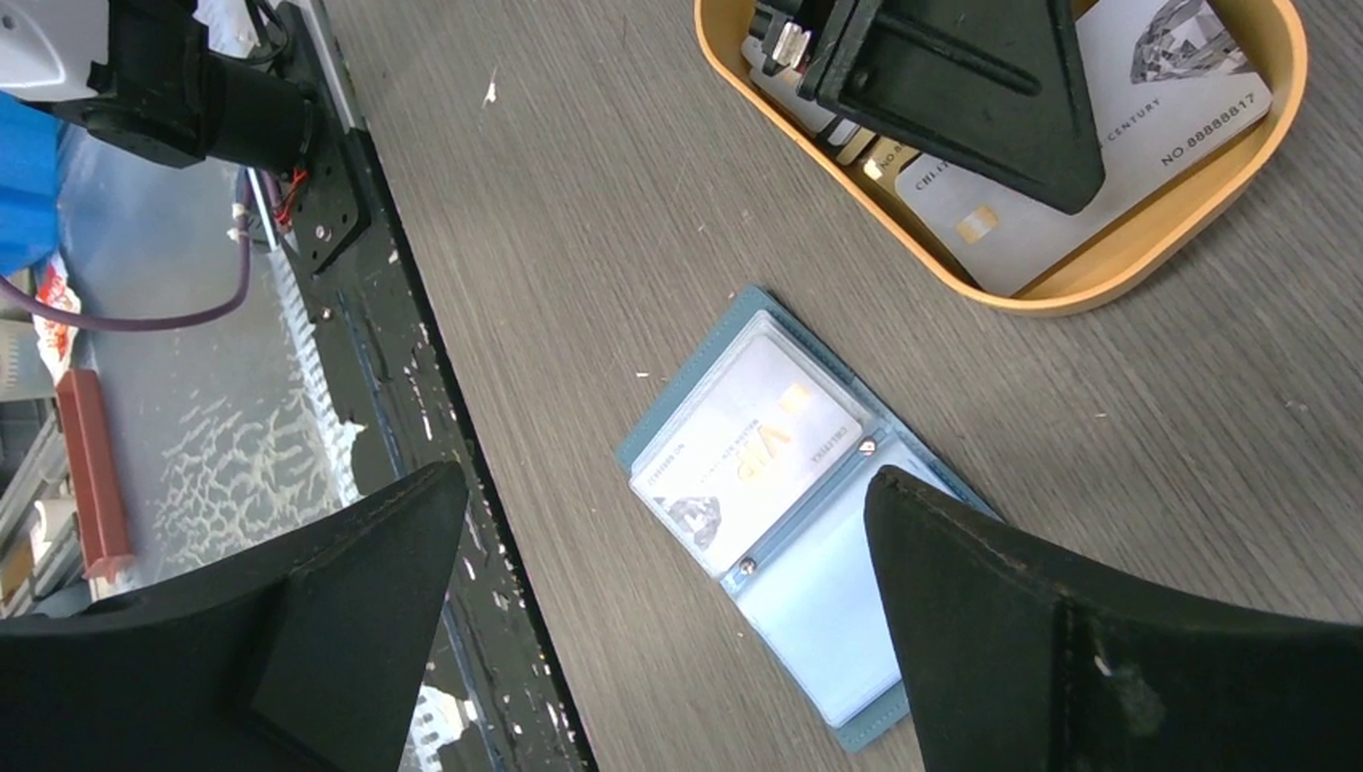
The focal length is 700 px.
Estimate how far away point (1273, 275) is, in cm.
19.9
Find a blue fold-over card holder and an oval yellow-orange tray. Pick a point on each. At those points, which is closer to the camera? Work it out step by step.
Blue fold-over card holder: at (764, 438), depth ≈ 27.1 cm
Oval yellow-orange tray: at (1119, 258), depth ≈ 21.9 cm
Comparison: 21.9 < 27.1
Closer: oval yellow-orange tray
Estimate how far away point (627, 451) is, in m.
0.325
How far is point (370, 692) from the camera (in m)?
0.105
